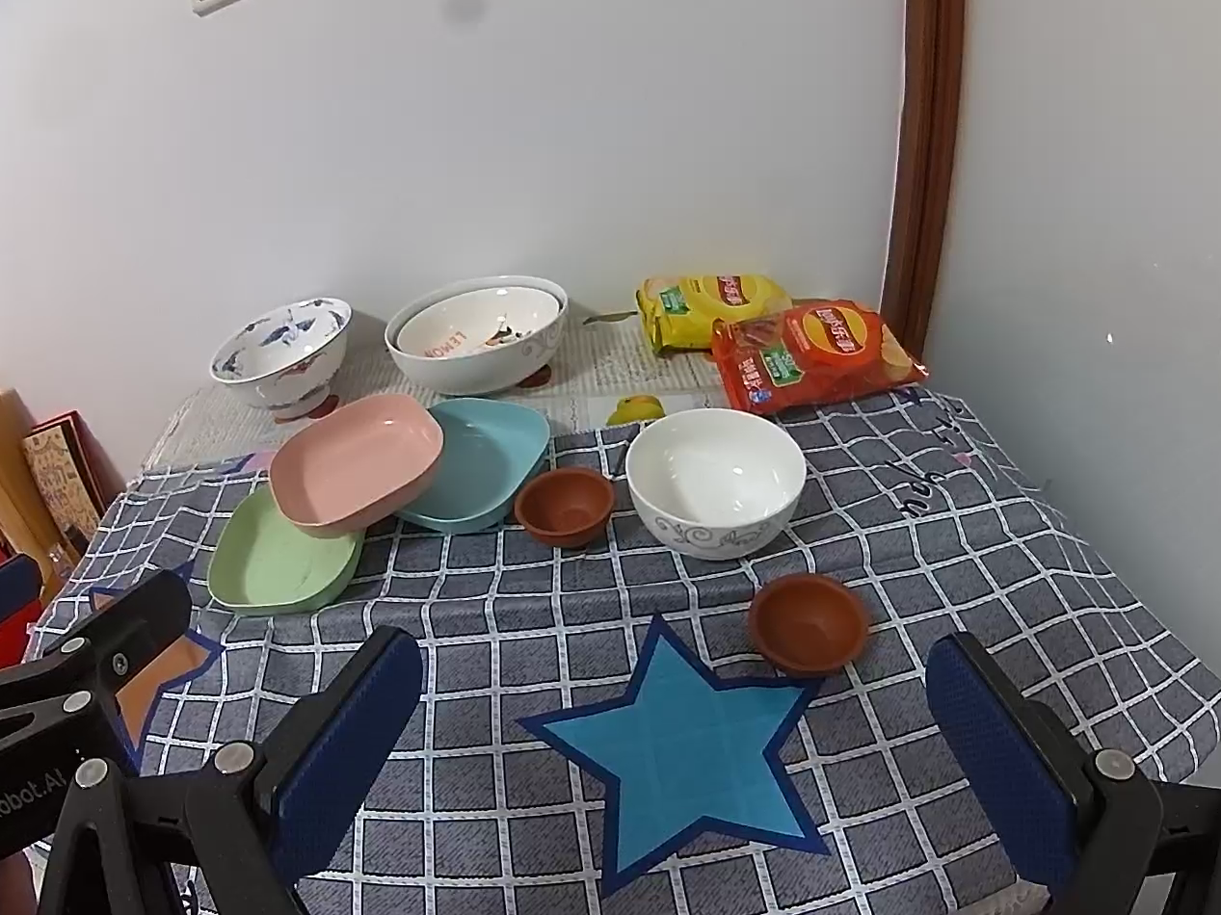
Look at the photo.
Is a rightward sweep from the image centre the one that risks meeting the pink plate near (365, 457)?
No
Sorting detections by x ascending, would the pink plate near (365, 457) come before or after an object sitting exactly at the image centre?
Before
